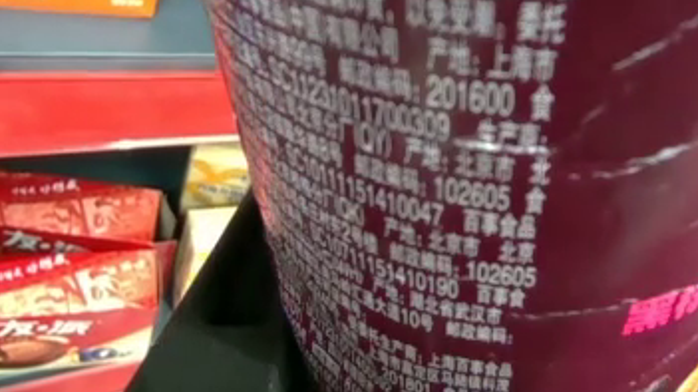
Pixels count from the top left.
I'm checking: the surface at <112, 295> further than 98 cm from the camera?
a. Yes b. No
b
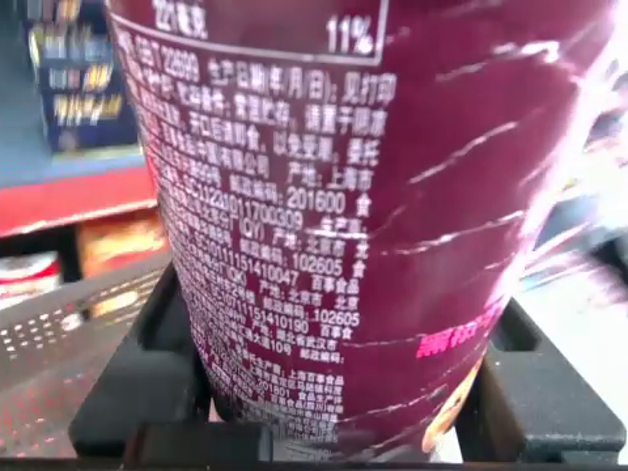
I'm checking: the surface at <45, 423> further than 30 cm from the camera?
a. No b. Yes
b
